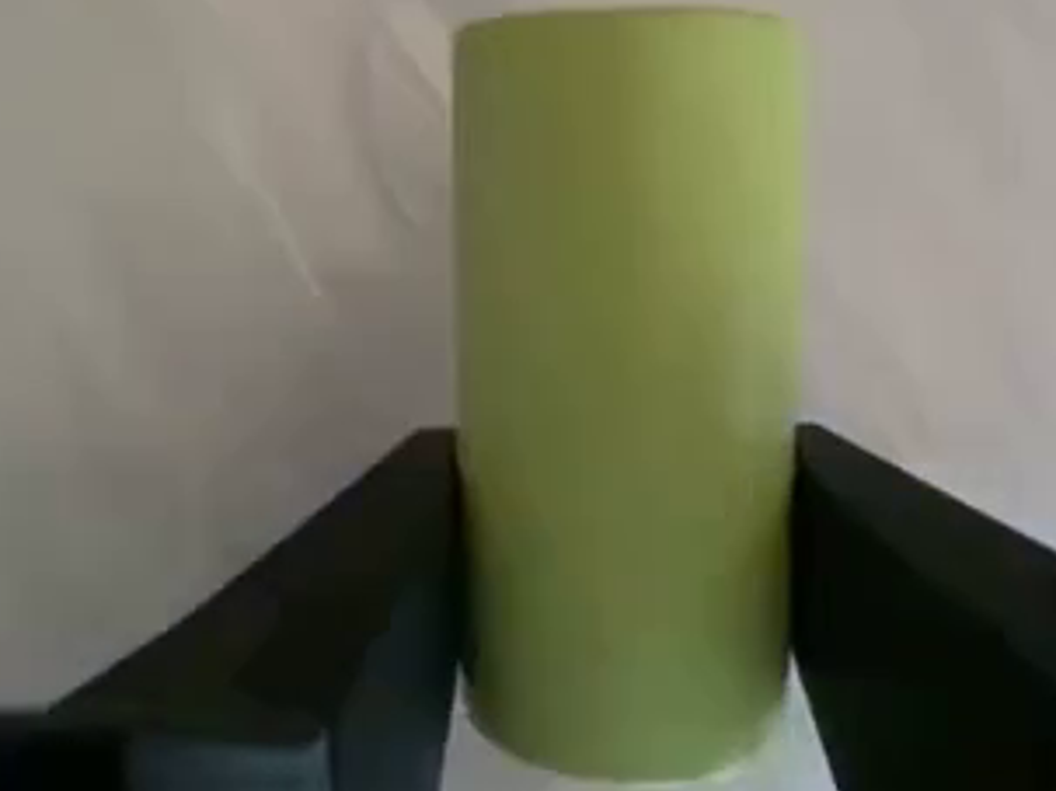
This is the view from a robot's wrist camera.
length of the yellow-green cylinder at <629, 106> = 6.0 cm.
